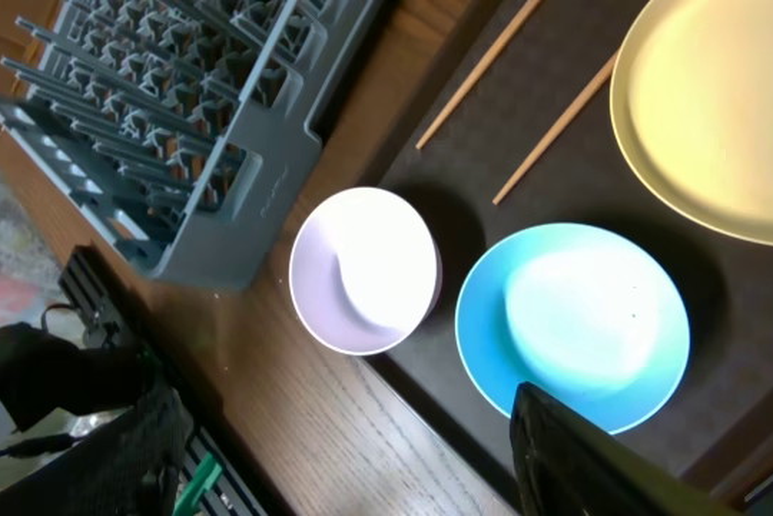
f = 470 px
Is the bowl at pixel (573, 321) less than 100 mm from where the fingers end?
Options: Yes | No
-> No
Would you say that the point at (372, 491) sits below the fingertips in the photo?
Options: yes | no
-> yes
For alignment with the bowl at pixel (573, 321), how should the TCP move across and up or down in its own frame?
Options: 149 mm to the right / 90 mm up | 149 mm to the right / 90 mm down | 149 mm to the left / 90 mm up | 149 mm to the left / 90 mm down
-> 149 mm to the right / 90 mm down
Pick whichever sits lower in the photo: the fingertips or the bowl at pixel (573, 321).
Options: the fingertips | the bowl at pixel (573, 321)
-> the fingertips
